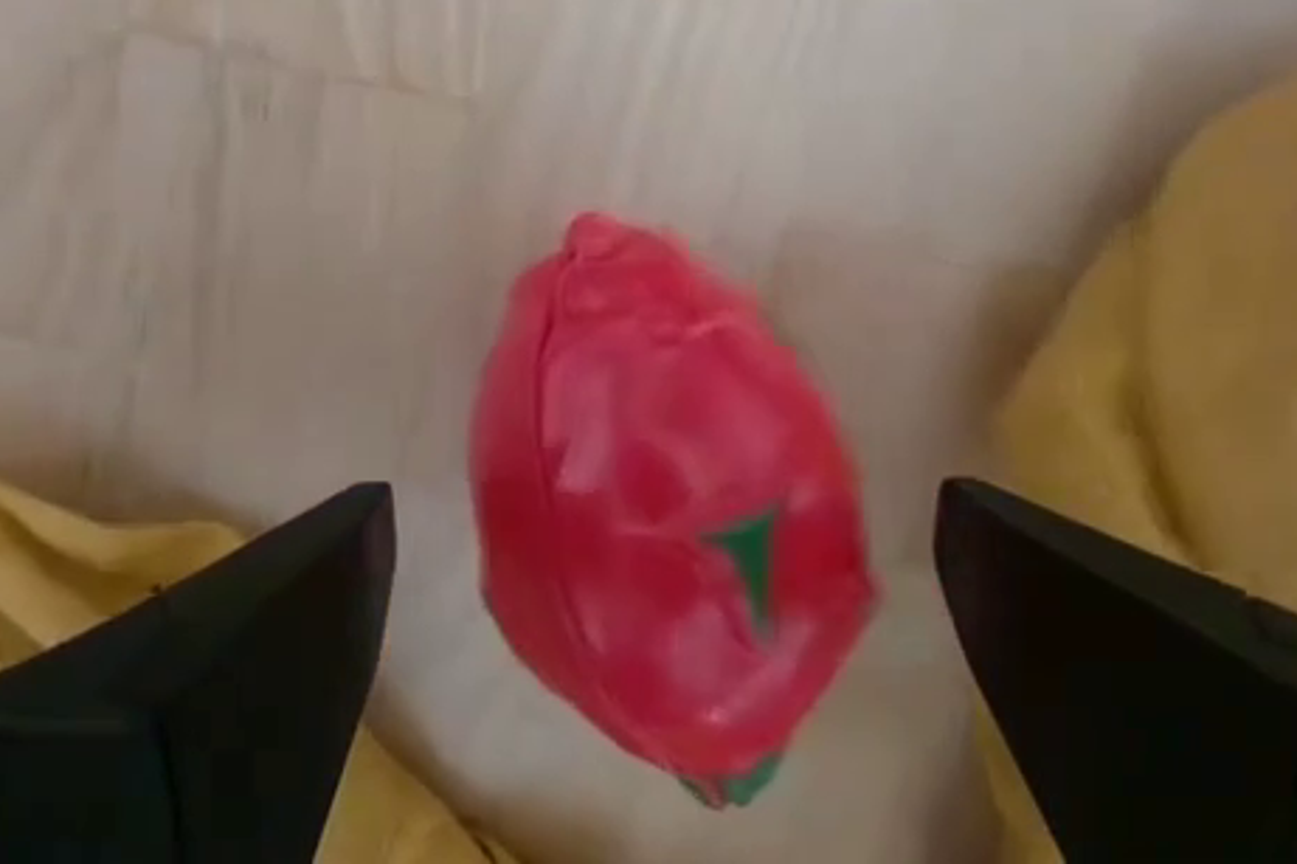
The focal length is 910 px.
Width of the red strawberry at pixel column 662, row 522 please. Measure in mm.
51 mm
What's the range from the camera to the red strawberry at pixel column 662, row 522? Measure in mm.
94 mm
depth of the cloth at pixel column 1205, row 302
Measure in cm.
11.5 cm
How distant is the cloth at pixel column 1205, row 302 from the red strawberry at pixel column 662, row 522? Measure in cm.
7.8 cm
